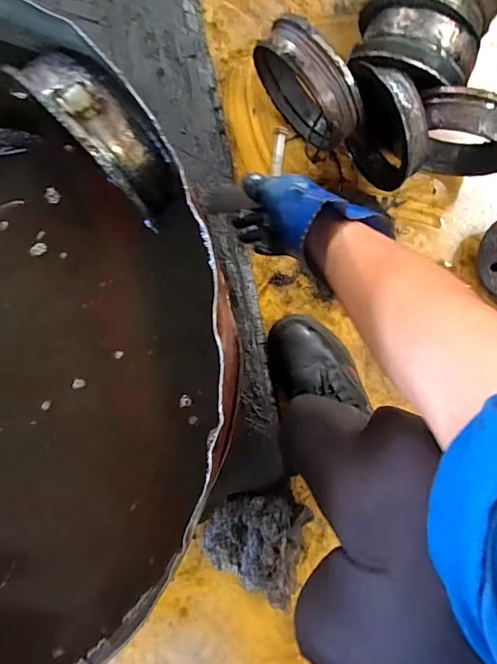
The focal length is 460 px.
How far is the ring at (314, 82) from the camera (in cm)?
68.3
